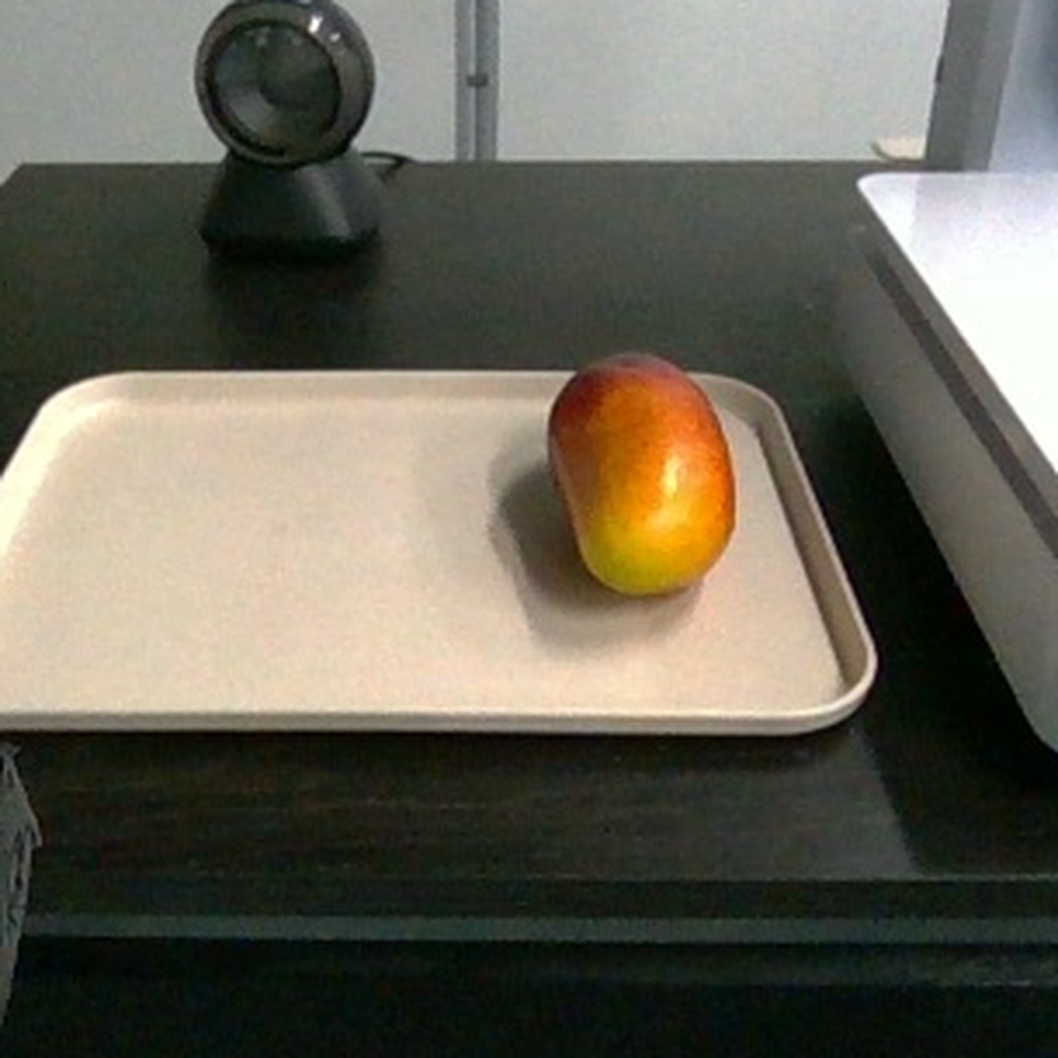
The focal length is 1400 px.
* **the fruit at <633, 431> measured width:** 5.7 cm
